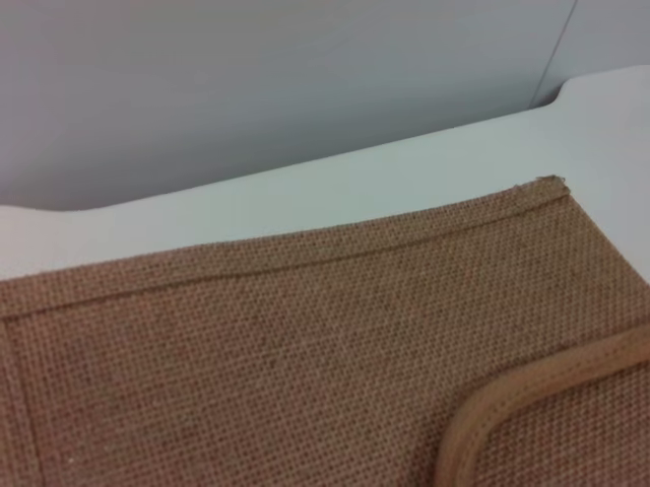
Query: does point 341,133 sit closer to the lens than point 348,14 does
Write 1 for yes and 0 for no.
Result: 0
Query: how far away is point 341,133 from point 286,195
Answer in inches. Just the number.
Result: 2.1
Query: which one is more distant point 286,195 or point 417,143
Result: point 417,143
Query: How far is point 567,149 from me, looking through this camera in inches? Just the number.
Result: 15.4
Query: Quick one: depth of point 628,198 in inches? Just the number.
Result: 14.3
